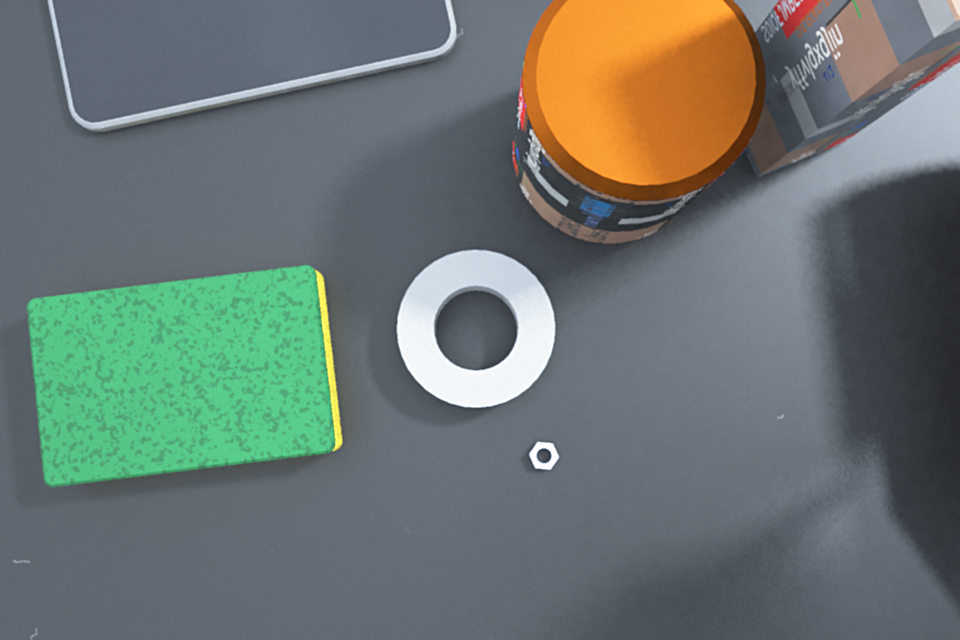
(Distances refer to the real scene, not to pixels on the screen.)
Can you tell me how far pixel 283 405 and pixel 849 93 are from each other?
0.223 metres

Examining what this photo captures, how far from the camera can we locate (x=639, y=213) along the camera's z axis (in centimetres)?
37.8

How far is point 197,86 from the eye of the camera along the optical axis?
1.490ft

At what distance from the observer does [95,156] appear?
0.461 metres

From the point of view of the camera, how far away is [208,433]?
16.88 inches

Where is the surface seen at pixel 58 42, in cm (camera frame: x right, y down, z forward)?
(-16.4, -10.8, 45.6)

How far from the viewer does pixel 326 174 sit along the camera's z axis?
46.0 cm

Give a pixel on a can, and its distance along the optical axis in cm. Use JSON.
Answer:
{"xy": [633, 111], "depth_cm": 35.0}

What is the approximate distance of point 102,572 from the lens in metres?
0.450

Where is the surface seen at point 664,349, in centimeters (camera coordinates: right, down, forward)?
(7.2, 1.2, 45.6)

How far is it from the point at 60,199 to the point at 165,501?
125mm

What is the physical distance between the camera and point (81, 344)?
0.431 m

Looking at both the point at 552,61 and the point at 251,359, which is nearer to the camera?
the point at 552,61

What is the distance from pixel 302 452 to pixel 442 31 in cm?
17.1

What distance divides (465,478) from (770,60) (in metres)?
0.190

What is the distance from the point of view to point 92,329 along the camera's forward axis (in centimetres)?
43.1

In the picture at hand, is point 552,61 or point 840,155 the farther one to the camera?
point 840,155

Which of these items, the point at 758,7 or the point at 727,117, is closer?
the point at 727,117
